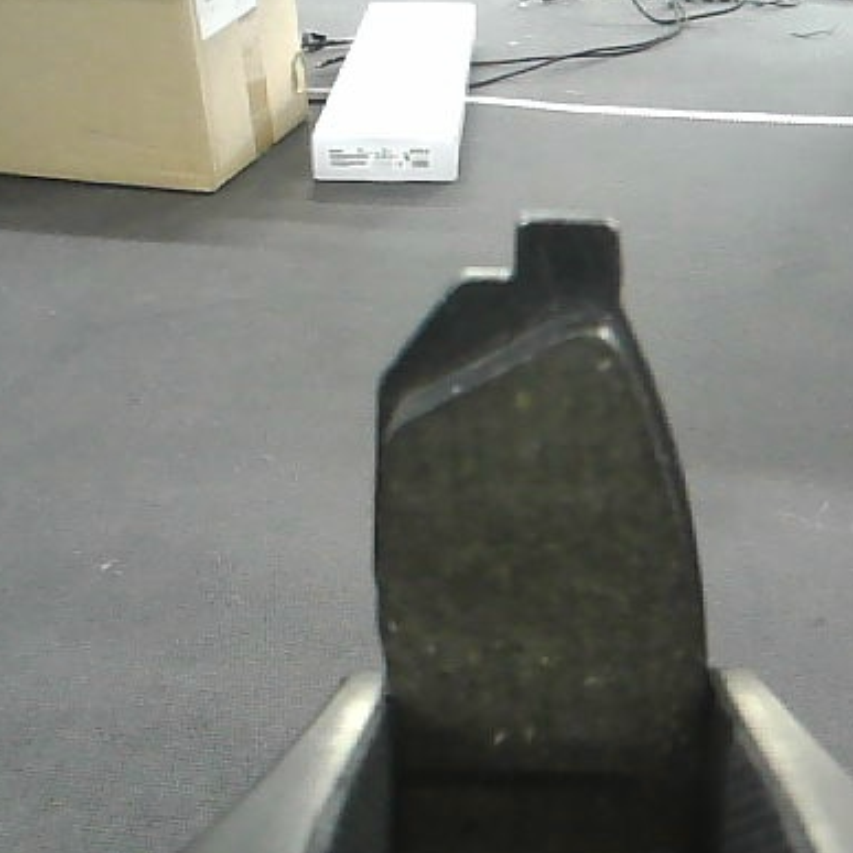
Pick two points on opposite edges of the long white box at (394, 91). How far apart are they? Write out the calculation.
Real span: about 14.0 cm
Endpoints: (331, 91), (466, 91)
Span in pixels = 466 - 331 = 135 px
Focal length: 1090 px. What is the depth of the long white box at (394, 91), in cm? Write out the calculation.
Distance = focal length * real span / span in pixels = 1090 * 14.0 / 135 = 113.0 cm
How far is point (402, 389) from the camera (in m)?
0.115
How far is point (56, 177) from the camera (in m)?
1.049
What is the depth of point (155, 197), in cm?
102.6
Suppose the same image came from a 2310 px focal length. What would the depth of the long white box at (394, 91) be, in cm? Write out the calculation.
Distance = focal length * real span / span in pixels = 2310 * 14.0 / 135 = 239.6 cm
